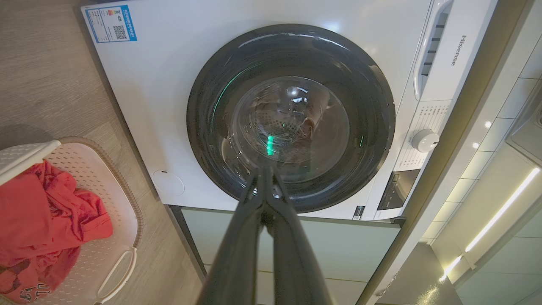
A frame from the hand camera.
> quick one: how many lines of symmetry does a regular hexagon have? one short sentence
A regular hexagon has six lines of symmetry.
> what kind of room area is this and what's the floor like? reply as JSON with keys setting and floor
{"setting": "indoor laundry area", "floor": "brownish, wood-look"}
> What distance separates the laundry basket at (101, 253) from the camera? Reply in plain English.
The camera is separated from the laundry basket at (101, 253) by 43.0 centimeters.
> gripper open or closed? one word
Closed
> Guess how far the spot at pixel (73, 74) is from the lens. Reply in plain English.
By my estimate, the spot at pixel (73, 74) is 44.8 centimeters from the camera.
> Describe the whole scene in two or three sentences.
A white front-loading washing machine with a dark round door fills the middle of the view, with dark gripper fingers in front of it. On the left, a light-coloured perforated basket holding red fabric sits on the floor. Light cabinet panels and bright strip lighting are visible on the right, and the view is rotated.
